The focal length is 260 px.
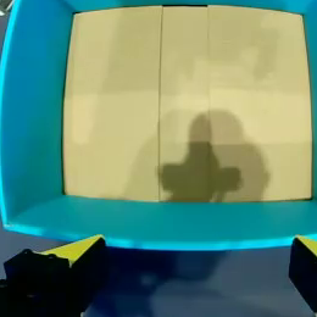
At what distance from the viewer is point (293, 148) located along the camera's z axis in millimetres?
315

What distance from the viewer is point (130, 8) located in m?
0.336

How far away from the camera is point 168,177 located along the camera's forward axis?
0.343 meters

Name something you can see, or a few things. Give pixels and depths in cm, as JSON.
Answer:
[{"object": "shoebox", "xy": [184, 239], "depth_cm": 21.5}]

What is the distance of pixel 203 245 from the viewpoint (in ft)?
0.674

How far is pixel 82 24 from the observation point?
13.69 inches

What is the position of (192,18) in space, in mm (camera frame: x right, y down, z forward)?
(42, -197, 324)

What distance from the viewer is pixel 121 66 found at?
34.3 cm

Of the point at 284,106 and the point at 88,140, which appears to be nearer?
the point at 284,106

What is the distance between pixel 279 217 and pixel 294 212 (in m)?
0.027

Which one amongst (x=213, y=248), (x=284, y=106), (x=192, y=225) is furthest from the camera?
(x=284, y=106)

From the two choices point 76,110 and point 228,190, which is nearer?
point 228,190

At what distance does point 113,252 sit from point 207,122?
0.765 ft

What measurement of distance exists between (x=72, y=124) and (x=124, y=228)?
187 mm

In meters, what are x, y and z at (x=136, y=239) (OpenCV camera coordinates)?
(-0.020, 0.070, 0.217)

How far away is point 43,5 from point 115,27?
0.376 feet

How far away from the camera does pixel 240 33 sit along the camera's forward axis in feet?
1.034

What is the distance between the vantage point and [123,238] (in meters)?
0.219
